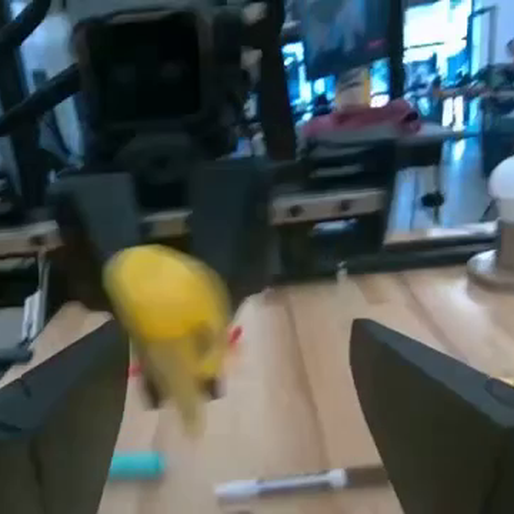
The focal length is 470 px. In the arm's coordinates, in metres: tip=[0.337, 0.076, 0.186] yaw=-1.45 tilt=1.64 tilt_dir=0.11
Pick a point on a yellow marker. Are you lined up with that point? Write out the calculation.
Yellow marker: at (164, 317)
Going straight down, the gripper lands: below the picture
Offset right in the picture ≈ -0.018 m
Offset up in the picture ≈ 0.001 m
Picture right, in the arm's axes = (cos(yaw), sin(yaw)) = (cos(-1.45), sin(-1.45)) = (0.121, -0.993)
Picture up, in the arm's axes = (-sin(yaw), cos(yaw)) = (0.993, 0.121)
Move = offset right * picture right + offset up * picture up = -0.018 * (0.121, -0.993) + 0.001 * (0.993, 0.121) = (-0.001, 0.018) m
New position = tip + move = (0.337, 0.076) + (-0.001, 0.018) = (0.336, 0.094) m
Distance to move = sqrt((-0.001)^2 + 0.018^2) = 0.018 m
Lined up (within 0.02 m)? 0.018 < 0.02, so yes
